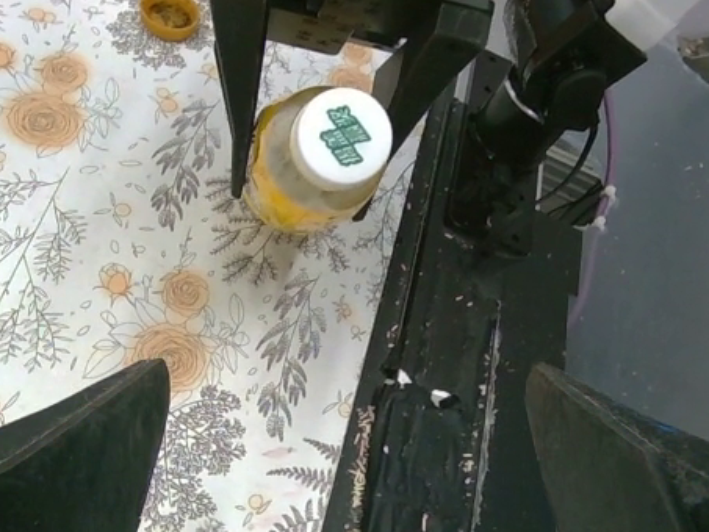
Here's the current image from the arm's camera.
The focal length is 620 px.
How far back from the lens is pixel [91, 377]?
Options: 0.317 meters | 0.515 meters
0.317 meters
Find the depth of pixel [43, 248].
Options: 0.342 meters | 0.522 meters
0.342 meters
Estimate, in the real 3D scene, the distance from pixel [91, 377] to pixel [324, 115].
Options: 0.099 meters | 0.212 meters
0.212 meters
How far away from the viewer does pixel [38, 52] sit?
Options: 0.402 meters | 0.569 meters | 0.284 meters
0.402 meters
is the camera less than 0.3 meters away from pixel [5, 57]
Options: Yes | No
No
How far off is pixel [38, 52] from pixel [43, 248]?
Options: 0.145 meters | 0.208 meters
0.145 meters
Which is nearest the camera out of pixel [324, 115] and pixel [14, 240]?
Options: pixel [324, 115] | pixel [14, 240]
pixel [324, 115]
